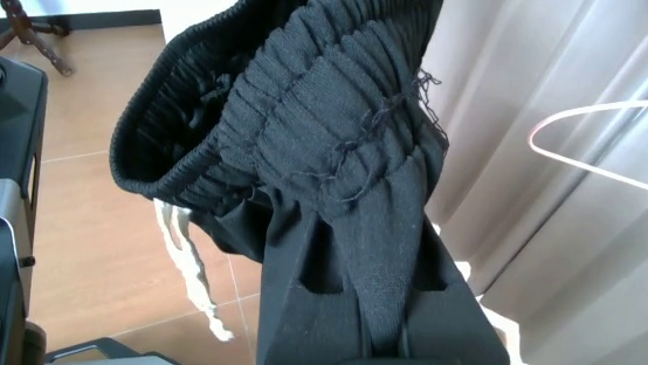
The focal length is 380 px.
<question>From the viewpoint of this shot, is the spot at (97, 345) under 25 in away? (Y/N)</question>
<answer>N</answer>
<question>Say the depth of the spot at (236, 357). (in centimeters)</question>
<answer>The depth is 105.8 cm.</answer>
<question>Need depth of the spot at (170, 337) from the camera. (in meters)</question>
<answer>About 1.076 m from the camera.</answer>
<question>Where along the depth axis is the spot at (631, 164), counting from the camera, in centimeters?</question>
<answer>72.2 cm.</answer>
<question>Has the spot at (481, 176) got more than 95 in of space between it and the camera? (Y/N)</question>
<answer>N</answer>
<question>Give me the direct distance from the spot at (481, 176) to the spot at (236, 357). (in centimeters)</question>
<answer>About 89.1 cm.</answer>
